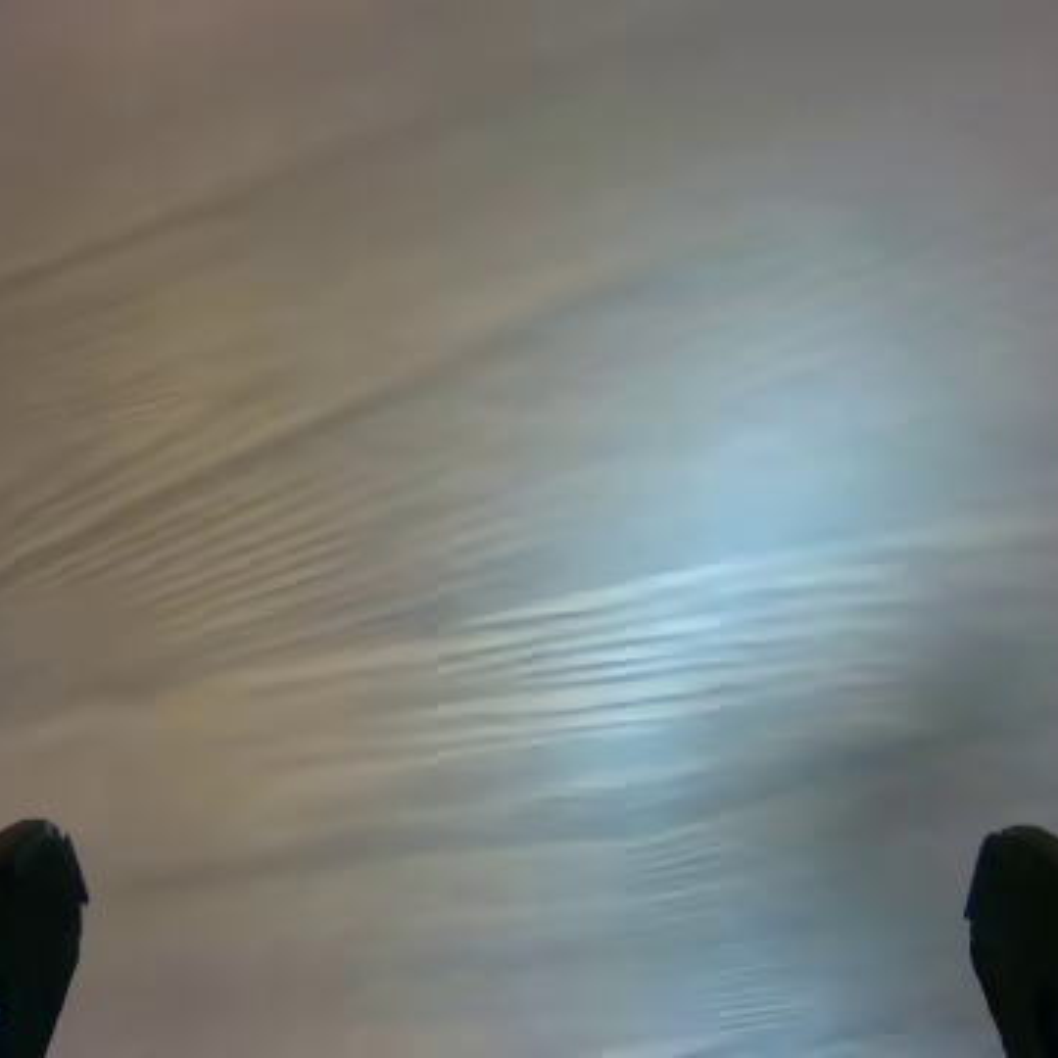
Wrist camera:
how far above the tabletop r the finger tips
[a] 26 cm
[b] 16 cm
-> a
